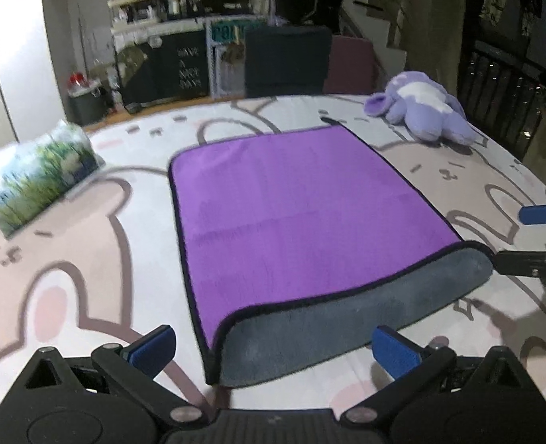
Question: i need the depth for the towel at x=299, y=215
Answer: Depth: 311mm.

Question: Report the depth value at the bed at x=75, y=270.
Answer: About 252mm from the camera.

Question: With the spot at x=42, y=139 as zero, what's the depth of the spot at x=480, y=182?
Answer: Just about 91mm.

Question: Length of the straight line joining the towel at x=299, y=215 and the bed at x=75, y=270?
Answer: Approximately 241mm.

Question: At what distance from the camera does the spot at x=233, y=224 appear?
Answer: Somewhere near 296mm.

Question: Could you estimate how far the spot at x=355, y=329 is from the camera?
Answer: I'd estimate 206mm.

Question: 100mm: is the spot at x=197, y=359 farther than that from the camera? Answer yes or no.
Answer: yes

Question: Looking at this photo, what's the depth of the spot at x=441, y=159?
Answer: It's about 443mm away.

